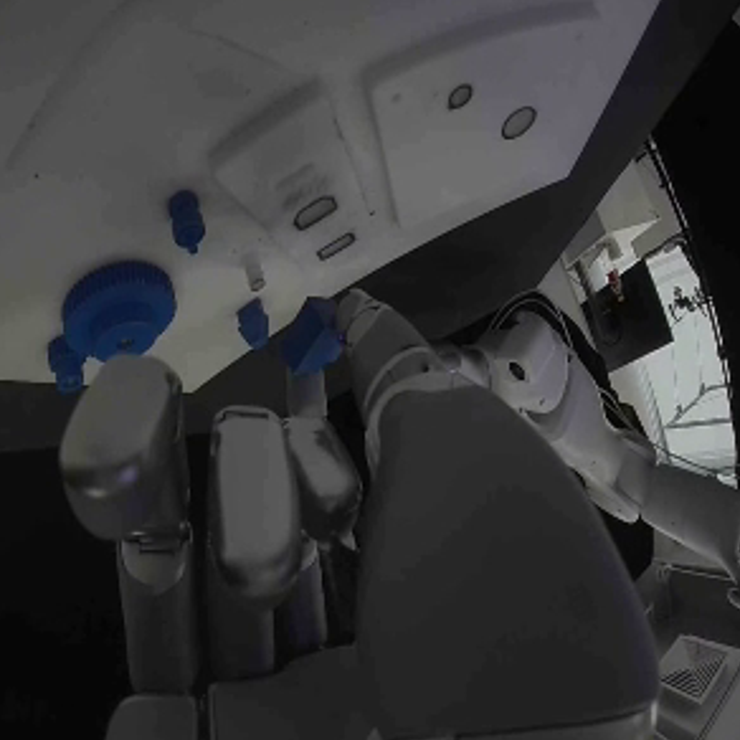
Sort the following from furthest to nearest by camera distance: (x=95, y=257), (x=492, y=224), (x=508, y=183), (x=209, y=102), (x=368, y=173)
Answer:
(x=492, y=224)
(x=508, y=183)
(x=368, y=173)
(x=95, y=257)
(x=209, y=102)

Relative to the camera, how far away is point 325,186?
0.527ft

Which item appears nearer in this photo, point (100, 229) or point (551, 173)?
point (100, 229)

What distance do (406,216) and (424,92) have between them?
0.093 meters

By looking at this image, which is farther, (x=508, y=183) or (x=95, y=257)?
(x=508, y=183)

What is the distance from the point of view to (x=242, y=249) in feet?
0.604

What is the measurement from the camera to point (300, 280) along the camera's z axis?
0.247 meters

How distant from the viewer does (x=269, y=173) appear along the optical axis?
0.138 m

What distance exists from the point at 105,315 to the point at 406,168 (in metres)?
0.164

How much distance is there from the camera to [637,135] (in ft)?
0.764

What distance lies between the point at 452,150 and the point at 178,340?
20.5 centimetres

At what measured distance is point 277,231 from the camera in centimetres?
17.5

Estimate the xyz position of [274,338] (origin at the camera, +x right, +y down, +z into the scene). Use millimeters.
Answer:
(-89, -25, 317)

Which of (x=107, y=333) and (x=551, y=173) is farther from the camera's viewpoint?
(x=551, y=173)

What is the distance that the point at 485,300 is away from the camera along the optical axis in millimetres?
560

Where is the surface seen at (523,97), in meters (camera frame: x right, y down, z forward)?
(0.077, -0.117, 0.150)

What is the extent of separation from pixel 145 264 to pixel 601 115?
0.303 m

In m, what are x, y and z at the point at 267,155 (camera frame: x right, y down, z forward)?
(-0.041, -0.071, 0.128)

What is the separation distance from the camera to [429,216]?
0.774ft

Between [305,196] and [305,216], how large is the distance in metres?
0.014

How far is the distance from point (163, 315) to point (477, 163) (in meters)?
0.196

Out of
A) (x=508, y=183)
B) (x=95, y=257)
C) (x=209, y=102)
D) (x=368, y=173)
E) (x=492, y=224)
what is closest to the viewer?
(x=209, y=102)

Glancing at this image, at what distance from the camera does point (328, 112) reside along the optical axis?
0.405 ft
